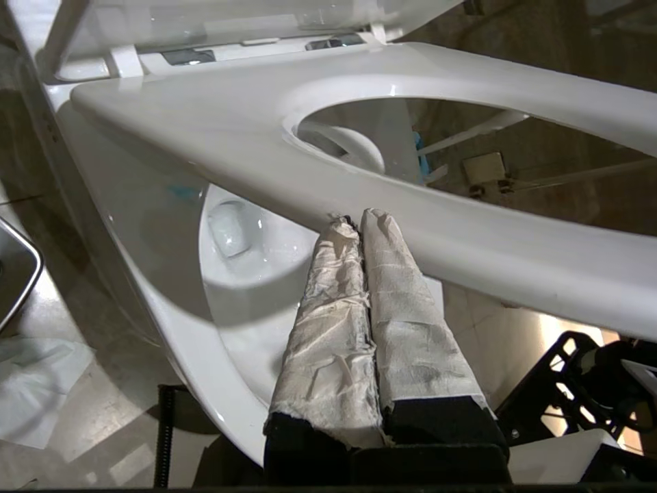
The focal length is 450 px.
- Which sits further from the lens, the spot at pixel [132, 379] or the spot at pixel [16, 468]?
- The spot at pixel [132, 379].
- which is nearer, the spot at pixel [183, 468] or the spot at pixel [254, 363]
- The spot at pixel [254, 363].
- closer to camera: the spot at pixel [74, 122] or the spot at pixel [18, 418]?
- The spot at pixel [74, 122].
